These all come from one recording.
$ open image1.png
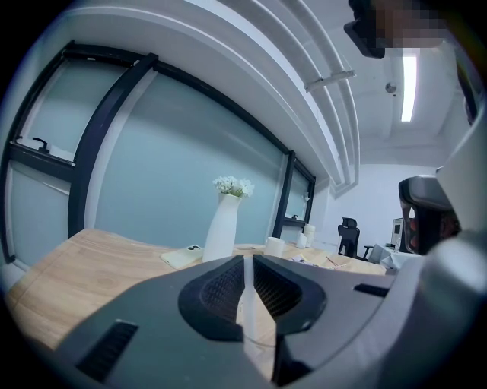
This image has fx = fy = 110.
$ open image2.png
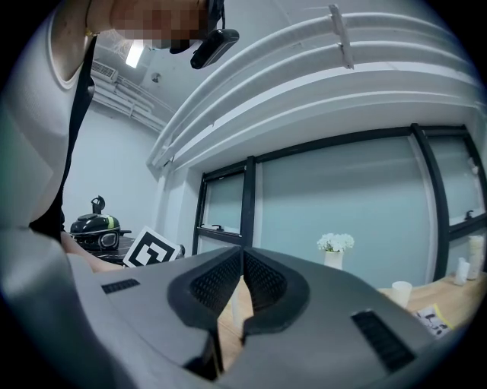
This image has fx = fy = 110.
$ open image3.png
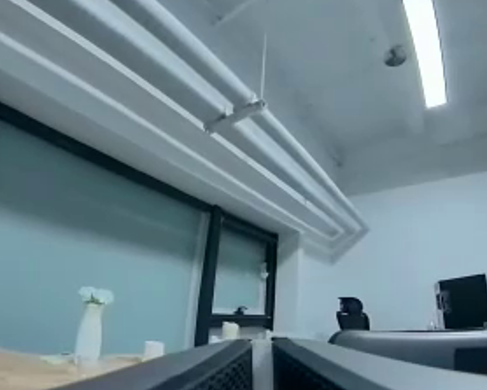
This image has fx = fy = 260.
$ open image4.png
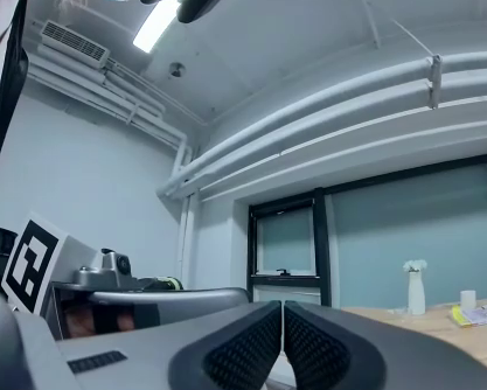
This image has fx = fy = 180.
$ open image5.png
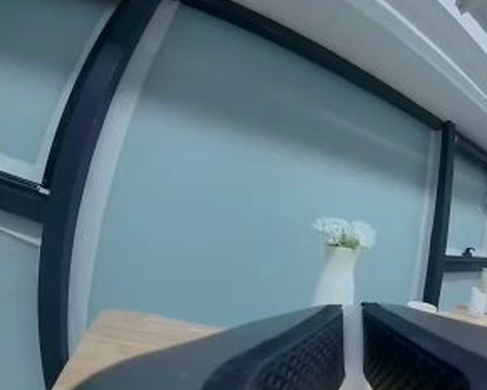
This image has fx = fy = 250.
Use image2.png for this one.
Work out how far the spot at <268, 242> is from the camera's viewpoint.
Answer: 38.5 inches from the camera.
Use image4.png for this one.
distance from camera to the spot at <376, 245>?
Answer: The depth is 44.3 inches.
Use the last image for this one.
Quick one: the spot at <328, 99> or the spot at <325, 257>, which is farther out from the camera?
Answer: I think the spot at <328, 99>.
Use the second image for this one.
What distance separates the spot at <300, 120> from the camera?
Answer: I'd say 27.6 inches.
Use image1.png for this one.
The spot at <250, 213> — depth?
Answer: Roughly 42.8 inches.
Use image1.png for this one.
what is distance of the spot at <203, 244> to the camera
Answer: Close to 31.9 inches.
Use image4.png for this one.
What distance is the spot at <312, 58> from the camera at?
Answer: 66.5 inches.
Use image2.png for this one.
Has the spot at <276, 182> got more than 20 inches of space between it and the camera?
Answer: Yep.
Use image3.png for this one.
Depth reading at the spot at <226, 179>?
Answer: Around 73.1 inches.
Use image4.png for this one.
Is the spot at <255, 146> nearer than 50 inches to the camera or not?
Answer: Nope.
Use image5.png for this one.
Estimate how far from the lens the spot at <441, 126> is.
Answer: 45.0 inches from the camera.
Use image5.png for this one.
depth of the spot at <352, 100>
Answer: Estimated at 41.9 inches.
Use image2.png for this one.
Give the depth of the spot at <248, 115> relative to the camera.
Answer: Approximately 37.4 inches.
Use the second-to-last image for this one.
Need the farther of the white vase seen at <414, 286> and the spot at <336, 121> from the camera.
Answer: The spot at <336, 121> is the farther one.
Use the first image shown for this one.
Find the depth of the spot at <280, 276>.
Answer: Estimated at 2.5 inches.
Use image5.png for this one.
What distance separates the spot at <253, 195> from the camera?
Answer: It's about 38.1 inches away.
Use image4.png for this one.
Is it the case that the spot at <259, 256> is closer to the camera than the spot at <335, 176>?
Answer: Nope.
